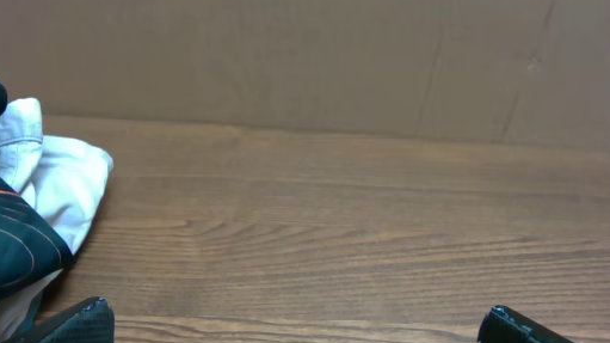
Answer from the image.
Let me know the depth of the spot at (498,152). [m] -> ~0.616 meters
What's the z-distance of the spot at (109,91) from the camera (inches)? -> ~23.1 inches
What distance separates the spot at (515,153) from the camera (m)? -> ~0.617 meters
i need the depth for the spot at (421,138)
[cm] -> ~63.9 centimeters
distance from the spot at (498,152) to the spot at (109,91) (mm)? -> ~612 millimeters
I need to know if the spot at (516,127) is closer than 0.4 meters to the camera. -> no
